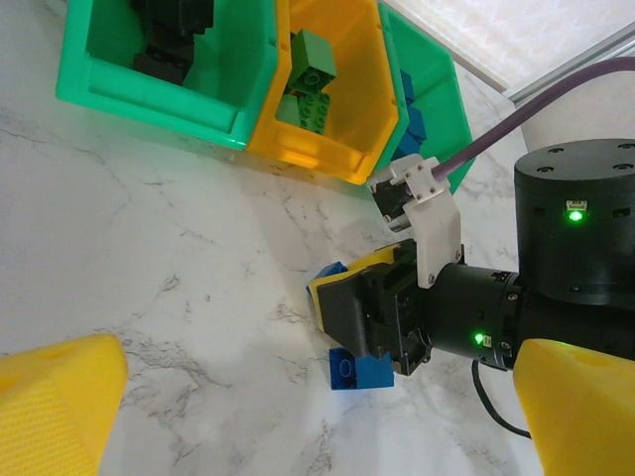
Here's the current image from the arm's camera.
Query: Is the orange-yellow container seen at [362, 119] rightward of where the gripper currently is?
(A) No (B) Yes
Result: B
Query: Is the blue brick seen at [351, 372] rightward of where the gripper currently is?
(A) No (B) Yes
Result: B
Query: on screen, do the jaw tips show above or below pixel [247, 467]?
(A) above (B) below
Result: A
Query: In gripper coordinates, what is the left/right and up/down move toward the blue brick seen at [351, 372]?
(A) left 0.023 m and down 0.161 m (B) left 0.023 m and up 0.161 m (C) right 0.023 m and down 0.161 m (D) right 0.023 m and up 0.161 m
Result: C
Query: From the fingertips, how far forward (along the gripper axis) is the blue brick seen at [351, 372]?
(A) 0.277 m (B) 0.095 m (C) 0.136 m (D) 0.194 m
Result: C
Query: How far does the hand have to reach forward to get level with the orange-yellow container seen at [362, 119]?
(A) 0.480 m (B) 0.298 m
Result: B
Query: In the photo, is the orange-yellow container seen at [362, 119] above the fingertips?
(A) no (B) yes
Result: B
